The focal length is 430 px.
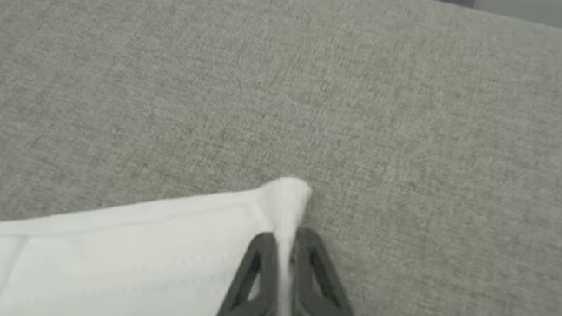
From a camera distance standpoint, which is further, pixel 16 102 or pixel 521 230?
pixel 16 102

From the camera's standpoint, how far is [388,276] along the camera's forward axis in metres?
0.097

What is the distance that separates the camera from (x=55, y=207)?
0.116 m

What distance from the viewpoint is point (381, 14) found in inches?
5.86

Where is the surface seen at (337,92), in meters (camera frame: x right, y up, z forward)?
(0.016, 0.019, 0.129)

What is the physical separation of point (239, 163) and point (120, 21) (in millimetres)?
78

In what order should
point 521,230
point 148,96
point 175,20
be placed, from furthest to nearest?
point 175,20 > point 148,96 > point 521,230

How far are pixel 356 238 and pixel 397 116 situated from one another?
39mm

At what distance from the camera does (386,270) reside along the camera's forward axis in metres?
0.098

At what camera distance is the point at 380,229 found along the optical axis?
103 mm

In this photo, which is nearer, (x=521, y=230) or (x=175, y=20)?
(x=521, y=230)

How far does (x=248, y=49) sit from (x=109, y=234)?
0.238ft

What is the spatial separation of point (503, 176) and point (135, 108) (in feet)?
0.344

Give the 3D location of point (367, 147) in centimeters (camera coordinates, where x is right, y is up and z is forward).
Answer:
(2.3, 0.3, 11.7)

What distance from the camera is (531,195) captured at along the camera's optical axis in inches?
4.14

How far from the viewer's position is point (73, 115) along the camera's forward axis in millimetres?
133

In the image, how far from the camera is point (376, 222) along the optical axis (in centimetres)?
10.4

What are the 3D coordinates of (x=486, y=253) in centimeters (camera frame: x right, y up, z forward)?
(4.8, -2.2, 9.8)

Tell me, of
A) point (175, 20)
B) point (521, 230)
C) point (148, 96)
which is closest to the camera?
point (521, 230)

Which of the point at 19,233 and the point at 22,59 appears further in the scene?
the point at 22,59

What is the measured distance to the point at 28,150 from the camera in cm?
12.7

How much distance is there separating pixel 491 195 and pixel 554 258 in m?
0.020

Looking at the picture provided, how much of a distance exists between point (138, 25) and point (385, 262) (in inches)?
4.58
